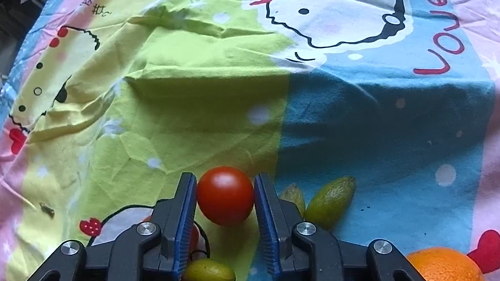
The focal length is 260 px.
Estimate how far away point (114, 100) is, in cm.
15.4
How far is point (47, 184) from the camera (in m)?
0.19
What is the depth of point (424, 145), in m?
0.10
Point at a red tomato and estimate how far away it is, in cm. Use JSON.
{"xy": [225, 196], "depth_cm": 11.2}
